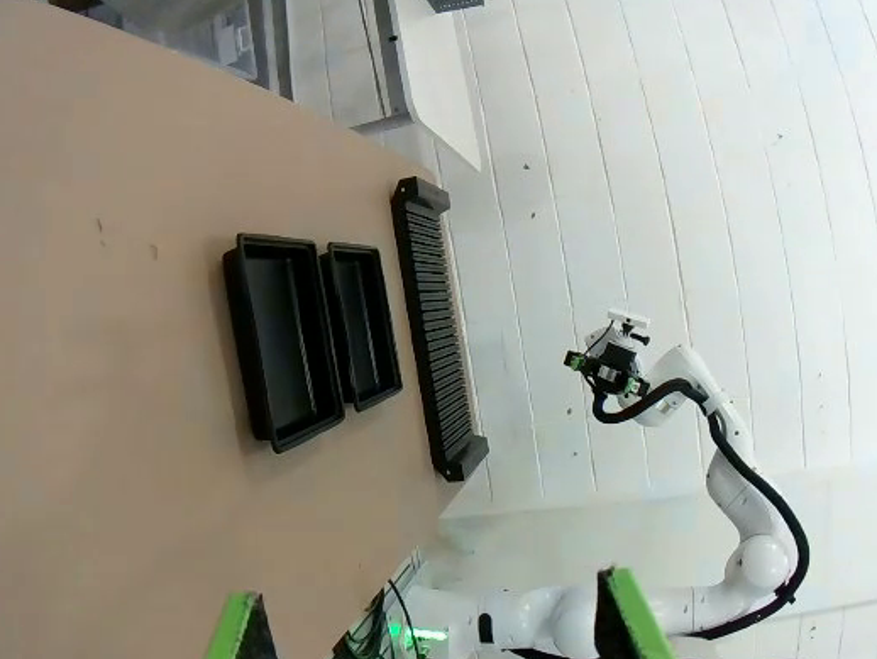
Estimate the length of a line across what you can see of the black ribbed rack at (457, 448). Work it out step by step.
Physical size ≈ 47.4 cm
Opposite edges: (415, 178), (463, 480)
Size in pixels = √((463 − 415)² + (480 − 178)²) = 306 px
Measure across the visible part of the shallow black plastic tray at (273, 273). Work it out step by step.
Physical size ≈ 19.0 cm
Opposite edges: (265, 236), (301, 442)
Size in pixels = √((301 − 265)² + (442 − 236)²) = 209 px
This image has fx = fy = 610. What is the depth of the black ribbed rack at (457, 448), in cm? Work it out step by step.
Distance = focal length × physical size ÷ size in pixels = 610 × 47.4 ÷ 306 = 94.5 cm
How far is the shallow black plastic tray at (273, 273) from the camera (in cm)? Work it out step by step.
Distance = focal length × physical size ÷ size in pixels = 610 × 19.0 ÷ 209 = 55.5 cm
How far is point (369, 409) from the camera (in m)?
0.76
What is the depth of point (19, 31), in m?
0.27
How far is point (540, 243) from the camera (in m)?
2.04
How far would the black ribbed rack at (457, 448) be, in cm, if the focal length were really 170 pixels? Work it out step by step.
Distance = focal length × physical size ÷ size in pixels = 170 × 47.4 ÷ 306 = 26.3 cm
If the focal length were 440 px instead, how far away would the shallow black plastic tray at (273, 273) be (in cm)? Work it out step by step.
Distance = focal length × physical size ÷ size in pixels = 440 × 19.0 ÷ 209 = 40.0 cm
